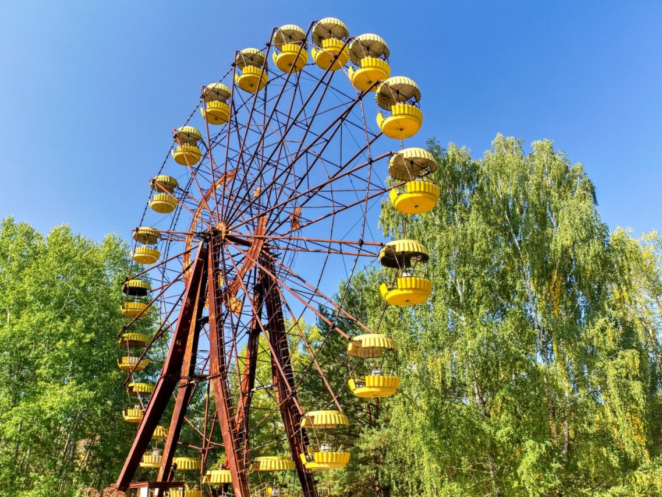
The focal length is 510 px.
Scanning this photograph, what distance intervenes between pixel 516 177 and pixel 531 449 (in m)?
9.97

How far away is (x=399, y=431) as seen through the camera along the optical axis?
1772cm

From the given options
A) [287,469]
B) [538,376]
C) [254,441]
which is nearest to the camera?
[287,469]

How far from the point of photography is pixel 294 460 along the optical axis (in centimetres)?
1359

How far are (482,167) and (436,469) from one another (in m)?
11.9

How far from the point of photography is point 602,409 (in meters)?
15.9

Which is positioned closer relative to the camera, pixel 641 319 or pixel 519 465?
pixel 519 465

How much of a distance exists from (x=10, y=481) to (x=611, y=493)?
1928cm

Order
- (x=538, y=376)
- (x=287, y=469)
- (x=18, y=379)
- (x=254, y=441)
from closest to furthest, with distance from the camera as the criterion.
1. (x=287, y=469)
2. (x=538, y=376)
3. (x=18, y=379)
4. (x=254, y=441)

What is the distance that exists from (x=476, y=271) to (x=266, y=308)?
26.4 feet

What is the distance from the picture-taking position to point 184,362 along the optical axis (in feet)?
45.8

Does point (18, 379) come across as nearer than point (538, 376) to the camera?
No

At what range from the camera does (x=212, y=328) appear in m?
13.6

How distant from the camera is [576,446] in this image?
55.0 feet

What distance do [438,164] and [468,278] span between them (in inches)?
200

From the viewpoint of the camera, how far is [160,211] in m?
18.4

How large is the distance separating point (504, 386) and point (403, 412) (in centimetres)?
347

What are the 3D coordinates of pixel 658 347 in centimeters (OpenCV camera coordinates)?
(1584, 478, 2439)

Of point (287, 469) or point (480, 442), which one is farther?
point (480, 442)

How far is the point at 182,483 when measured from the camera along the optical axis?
12.2m

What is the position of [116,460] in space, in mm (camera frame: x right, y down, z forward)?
(-9981, 9851, 24062)

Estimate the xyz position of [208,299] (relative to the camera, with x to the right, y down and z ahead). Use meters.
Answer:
(-3.38, 1.40, 14.18)

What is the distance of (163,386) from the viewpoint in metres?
13.3
